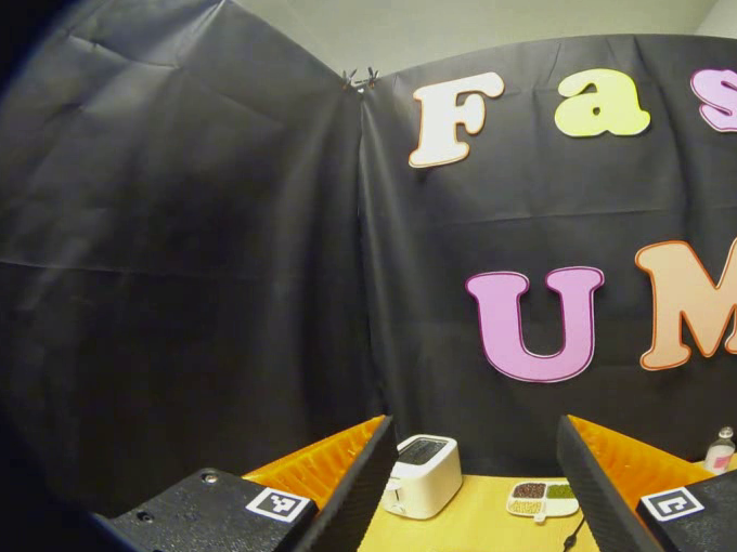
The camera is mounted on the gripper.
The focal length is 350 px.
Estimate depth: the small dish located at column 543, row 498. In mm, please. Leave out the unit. 539
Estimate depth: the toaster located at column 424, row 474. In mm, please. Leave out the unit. 565
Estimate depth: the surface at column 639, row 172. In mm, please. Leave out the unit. 535
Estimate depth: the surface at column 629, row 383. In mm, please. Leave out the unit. 556
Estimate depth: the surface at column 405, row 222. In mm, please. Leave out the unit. 893
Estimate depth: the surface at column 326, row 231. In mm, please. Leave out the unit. 846
